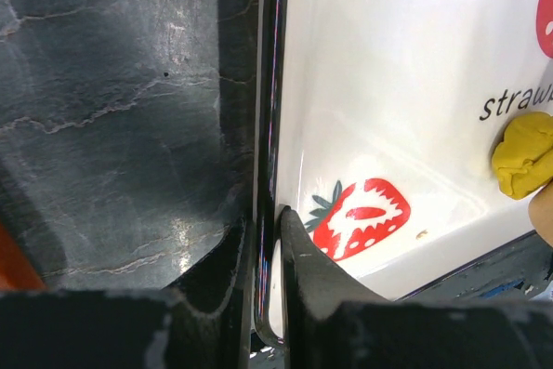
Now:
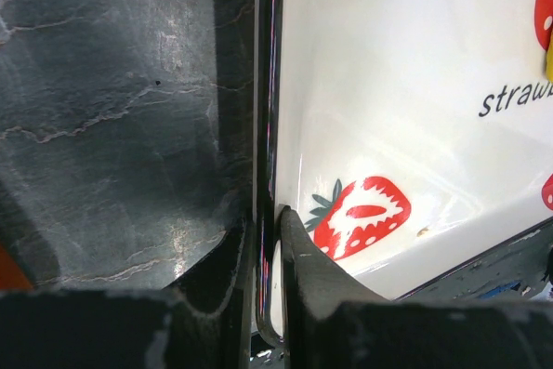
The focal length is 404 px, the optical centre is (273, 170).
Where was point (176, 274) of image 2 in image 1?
[181, 269]
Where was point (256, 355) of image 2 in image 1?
[259, 350]
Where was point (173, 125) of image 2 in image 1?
[180, 117]
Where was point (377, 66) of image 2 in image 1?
[384, 60]
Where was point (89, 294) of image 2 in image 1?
on the gripper
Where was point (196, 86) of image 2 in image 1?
[204, 79]
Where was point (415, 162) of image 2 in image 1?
[421, 158]
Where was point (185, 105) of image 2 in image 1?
[193, 97]
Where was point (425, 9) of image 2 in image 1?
[433, 4]
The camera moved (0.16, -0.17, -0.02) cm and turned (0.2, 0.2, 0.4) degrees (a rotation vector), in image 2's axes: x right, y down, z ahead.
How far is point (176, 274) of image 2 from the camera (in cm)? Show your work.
Same point in image 1: (181, 269)
Lens distortion: small
Corrected for the turn = (181, 269) rotated by (-0.2, -0.2, -0.4) degrees = (180, 271)
Disparity in x = 180 − 176 = 4 px, too small to triangulate
Estimated depth ≈ 14.8 cm
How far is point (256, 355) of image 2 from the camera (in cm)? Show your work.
Same point in image 1: (259, 350)
Lens distortion: small
Corrected for the turn = (259, 350) rotated by (-0.2, -0.2, -0.4) degrees = (259, 352)
Disparity in x = 259 − 256 = 3 px, too small to triangulate
Estimated depth ≈ 20.8 cm
